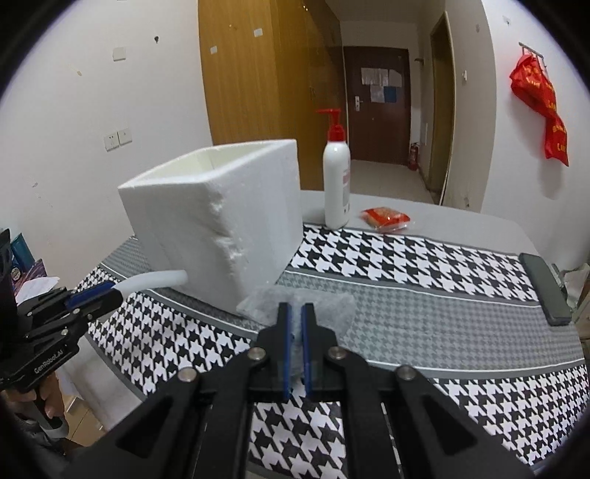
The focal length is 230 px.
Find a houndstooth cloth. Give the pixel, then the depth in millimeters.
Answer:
[405,265], 292 millimeters

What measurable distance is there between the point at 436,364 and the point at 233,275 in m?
0.217

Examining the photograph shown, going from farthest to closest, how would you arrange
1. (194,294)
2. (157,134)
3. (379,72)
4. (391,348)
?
1. (379,72)
2. (157,134)
3. (194,294)
4. (391,348)

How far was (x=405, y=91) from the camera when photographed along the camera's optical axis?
2517 millimetres

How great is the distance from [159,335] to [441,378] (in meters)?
0.313

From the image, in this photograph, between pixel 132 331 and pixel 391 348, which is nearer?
pixel 391 348

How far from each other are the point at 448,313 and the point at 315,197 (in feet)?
1.218

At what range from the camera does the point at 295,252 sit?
330mm

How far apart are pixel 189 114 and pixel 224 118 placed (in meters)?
0.255

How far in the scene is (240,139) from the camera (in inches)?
55.12

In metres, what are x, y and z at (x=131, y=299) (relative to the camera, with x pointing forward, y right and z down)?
(0.279, -0.255, 0.075)

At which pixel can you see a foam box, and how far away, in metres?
(207, 213), 0.166 metres

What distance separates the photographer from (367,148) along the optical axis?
333.3cm

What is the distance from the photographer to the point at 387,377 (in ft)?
0.208

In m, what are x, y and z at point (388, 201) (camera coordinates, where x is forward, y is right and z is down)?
(0.453, 0.203, -0.107)

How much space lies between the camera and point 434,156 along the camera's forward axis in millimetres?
2115

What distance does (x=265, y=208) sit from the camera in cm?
22.9

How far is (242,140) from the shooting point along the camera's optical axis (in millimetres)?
1399

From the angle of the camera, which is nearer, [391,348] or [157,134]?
[391,348]

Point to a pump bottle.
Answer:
(336, 184)

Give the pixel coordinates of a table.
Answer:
(460,220)
